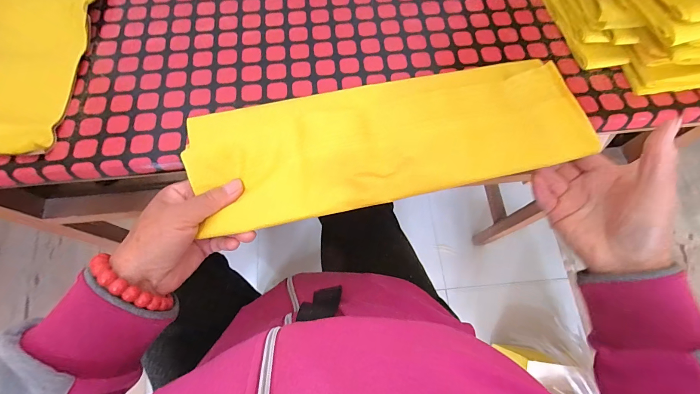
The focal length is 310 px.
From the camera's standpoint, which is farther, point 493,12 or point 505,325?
point 505,325

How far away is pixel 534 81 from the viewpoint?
0.30 m

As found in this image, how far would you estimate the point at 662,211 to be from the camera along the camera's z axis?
0.24 meters

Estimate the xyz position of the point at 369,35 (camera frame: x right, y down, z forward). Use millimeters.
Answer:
(23, -184, 352)

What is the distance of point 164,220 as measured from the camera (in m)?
0.24

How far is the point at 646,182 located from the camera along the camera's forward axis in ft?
0.80

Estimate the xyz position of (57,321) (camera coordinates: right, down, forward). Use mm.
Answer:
(-209, 89, 221)

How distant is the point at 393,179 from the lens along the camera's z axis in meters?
0.27

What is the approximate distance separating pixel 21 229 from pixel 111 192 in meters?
0.20

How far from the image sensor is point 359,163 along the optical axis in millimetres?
267

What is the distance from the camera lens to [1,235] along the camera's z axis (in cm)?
51.8

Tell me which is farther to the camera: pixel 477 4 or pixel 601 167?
pixel 477 4

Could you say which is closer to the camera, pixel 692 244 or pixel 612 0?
pixel 612 0

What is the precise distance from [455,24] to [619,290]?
0.31 metres

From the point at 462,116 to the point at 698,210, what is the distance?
732 millimetres

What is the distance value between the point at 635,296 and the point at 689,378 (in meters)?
0.06

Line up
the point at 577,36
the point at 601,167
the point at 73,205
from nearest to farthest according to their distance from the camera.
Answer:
the point at 601,167
the point at 577,36
the point at 73,205

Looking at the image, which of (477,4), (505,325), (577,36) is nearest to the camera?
(577,36)

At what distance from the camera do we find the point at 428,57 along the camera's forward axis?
339mm

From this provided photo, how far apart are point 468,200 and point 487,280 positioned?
0.27 m

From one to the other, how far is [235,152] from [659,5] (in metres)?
0.39

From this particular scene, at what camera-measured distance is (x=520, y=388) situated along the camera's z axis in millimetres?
185

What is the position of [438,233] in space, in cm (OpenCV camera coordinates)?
(29.3, 12.0, 102.3)
